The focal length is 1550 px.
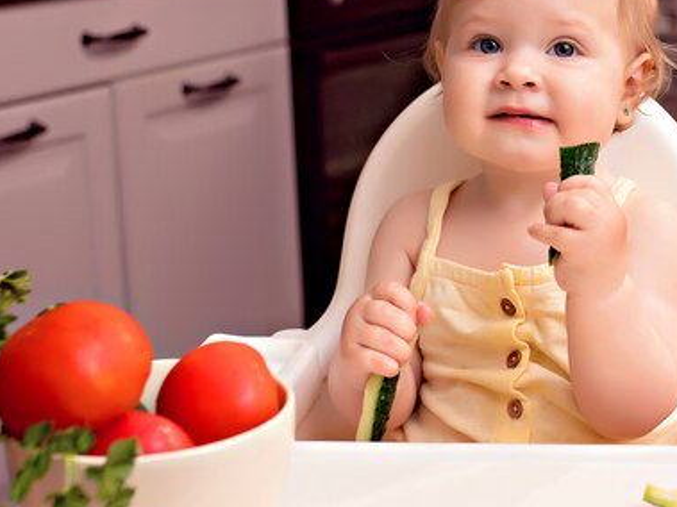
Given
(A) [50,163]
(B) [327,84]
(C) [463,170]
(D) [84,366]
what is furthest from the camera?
(B) [327,84]

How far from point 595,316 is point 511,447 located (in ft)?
0.57

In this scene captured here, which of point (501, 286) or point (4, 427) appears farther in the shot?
point (501, 286)

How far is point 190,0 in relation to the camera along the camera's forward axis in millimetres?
2675

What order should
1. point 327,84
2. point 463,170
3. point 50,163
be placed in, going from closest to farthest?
point 463,170 → point 50,163 → point 327,84

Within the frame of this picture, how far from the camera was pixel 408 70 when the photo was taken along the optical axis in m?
3.27

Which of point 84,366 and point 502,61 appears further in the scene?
point 502,61

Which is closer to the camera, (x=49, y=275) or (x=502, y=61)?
(x=502, y=61)

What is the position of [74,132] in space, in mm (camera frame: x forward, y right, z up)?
(2474, -417, 191)

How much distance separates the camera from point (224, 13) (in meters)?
2.75

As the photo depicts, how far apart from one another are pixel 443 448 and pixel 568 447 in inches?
3.2

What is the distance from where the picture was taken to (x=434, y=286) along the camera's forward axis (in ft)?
4.40

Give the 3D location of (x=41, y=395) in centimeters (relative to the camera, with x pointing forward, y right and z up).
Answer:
(79, -15, -7)

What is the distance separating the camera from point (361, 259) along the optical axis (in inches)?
56.8

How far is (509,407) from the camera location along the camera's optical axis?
4.27 feet

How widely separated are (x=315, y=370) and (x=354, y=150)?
1.81 m

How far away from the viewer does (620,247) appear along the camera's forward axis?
110 centimetres

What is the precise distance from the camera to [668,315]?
123 centimetres

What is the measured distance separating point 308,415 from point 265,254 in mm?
1631

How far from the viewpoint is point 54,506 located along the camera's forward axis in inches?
30.1

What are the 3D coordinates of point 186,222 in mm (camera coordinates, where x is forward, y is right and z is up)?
(2752, -267, 55)

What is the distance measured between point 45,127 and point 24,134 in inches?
2.2

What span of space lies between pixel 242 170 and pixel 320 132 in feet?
0.68
